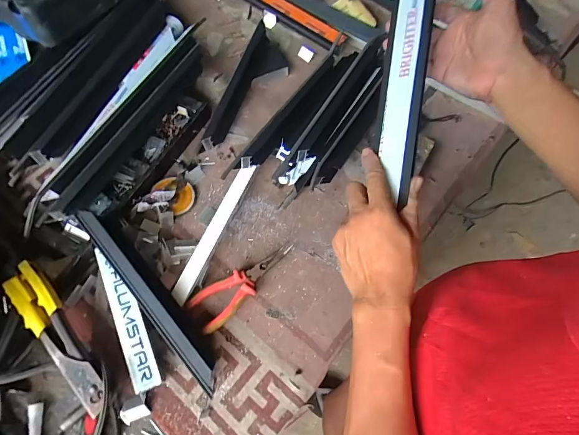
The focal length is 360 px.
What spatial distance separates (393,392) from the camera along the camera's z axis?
307 mm

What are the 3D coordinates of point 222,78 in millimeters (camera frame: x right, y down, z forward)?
(-144, -299, 768)

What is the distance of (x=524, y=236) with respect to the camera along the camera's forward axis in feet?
4.502

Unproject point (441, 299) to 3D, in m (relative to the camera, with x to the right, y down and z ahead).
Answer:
(0.152, 0.082, 0.357)

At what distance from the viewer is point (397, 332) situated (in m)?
0.326

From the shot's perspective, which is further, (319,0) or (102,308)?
(319,0)

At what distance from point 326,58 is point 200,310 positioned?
0.608m

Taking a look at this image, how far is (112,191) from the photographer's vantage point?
2.175 ft

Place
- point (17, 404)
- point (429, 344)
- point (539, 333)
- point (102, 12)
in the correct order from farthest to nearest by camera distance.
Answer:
point (102, 12) → point (17, 404) → point (429, 344) → point (539, 333)

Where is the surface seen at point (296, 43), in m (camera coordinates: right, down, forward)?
(0.015, -0.405, 0.833)

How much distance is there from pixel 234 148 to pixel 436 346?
53.7 cm

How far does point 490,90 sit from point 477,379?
1.003 feet

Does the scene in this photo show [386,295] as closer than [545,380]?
No

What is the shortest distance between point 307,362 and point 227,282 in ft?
0.594

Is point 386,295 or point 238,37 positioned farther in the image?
point 238,37

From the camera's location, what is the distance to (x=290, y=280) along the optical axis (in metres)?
0.621

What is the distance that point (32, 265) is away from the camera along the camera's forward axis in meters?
0.542

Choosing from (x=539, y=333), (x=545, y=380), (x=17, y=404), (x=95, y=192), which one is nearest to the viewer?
(x=545, y=380)

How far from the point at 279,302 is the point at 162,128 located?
41.7cm

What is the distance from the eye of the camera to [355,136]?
2.359ft

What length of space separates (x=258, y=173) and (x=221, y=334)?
30.5cm

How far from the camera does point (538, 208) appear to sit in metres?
1.415

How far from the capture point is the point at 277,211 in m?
0.676
